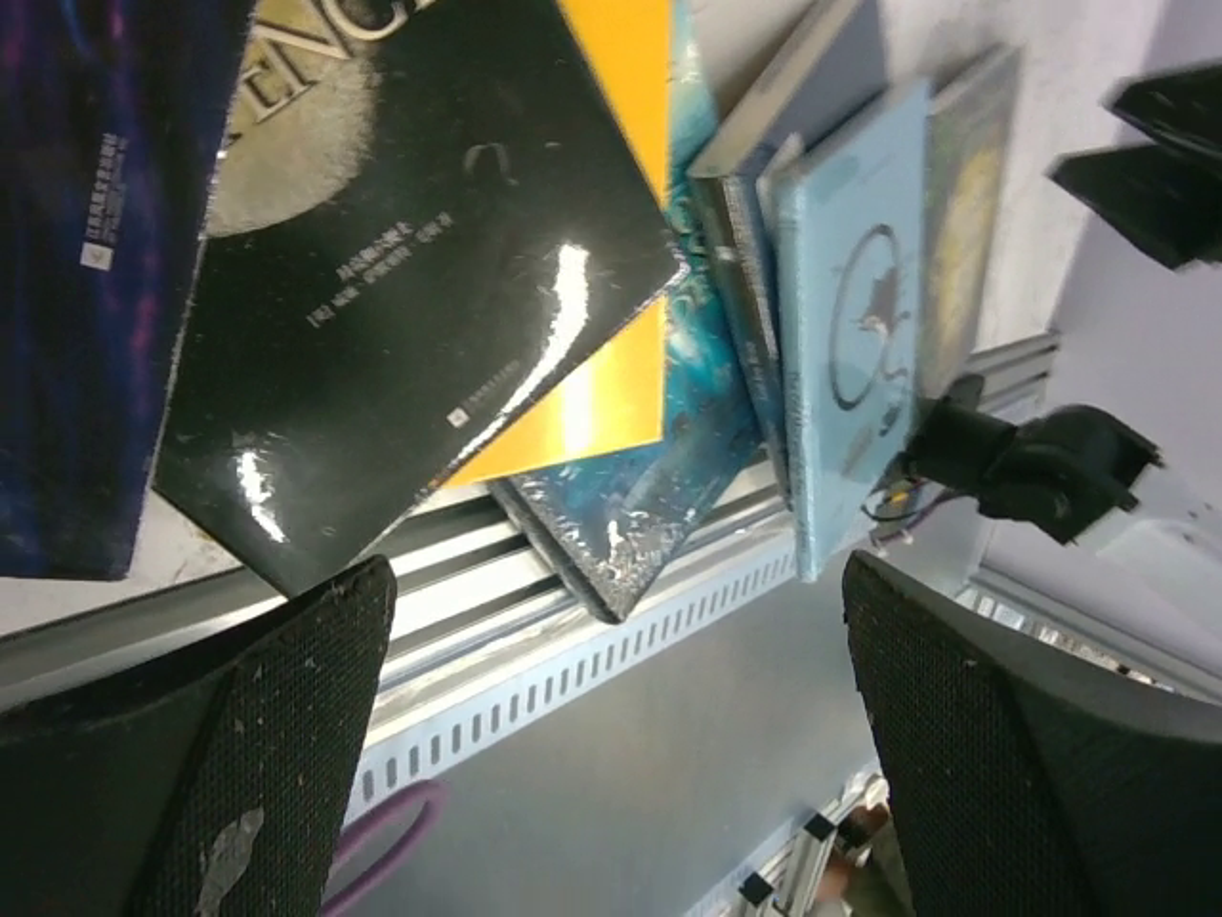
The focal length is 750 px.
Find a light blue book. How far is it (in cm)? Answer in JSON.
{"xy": [850, 199], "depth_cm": 31.4}
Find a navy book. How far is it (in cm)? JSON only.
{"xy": [117, 90], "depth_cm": 13.2}
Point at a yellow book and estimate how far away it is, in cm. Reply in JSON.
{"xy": [604, 409], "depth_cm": 25.3}
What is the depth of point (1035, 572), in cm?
84.1
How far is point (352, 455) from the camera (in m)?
0.196
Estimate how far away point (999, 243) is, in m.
0.577
